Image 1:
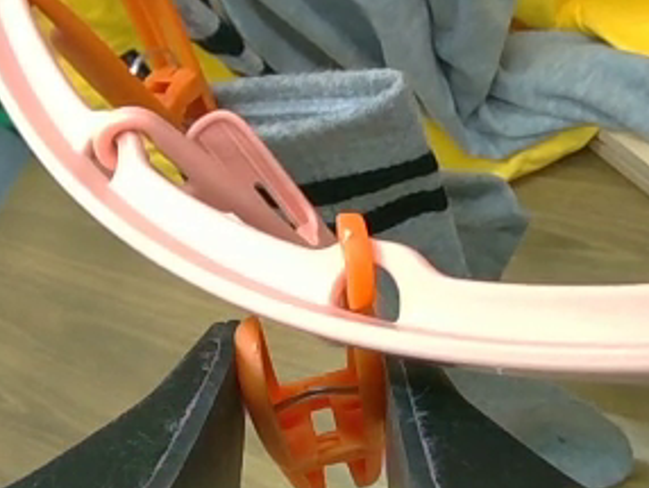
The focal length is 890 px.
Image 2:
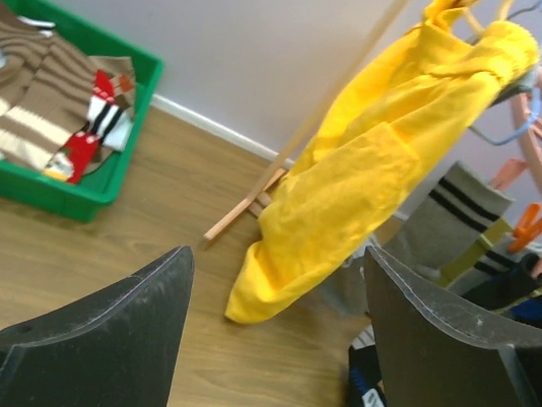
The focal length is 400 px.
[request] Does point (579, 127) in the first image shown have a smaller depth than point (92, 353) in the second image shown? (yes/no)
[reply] No.
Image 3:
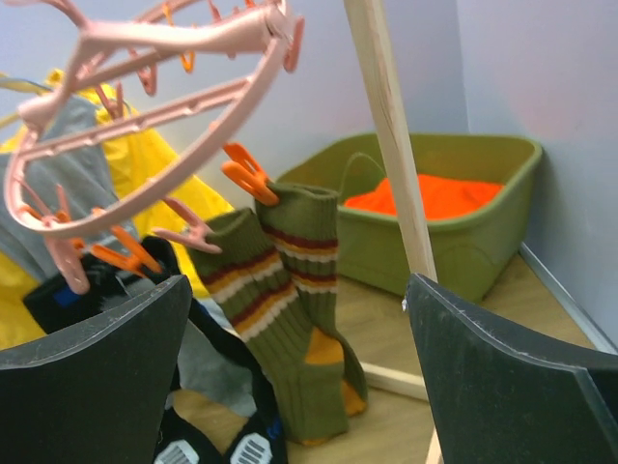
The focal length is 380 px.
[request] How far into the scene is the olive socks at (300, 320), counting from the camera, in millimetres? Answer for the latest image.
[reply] About 380 mm.
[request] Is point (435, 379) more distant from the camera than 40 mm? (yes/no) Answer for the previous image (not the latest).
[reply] Yes.
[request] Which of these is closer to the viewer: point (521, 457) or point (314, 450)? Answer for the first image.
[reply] Point (521, 457).
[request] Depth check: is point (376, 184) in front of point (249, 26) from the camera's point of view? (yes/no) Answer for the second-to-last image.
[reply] Yes.
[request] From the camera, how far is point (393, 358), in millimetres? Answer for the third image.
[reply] About 506 mm.
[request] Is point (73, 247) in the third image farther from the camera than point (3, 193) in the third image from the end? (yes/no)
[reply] No.
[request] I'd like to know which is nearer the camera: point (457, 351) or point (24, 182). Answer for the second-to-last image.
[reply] Point (457, 351).
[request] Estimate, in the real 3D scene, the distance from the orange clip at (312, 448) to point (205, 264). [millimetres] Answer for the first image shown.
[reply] About 34 mm.
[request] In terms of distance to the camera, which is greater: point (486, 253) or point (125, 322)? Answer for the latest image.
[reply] Point (486, 253).
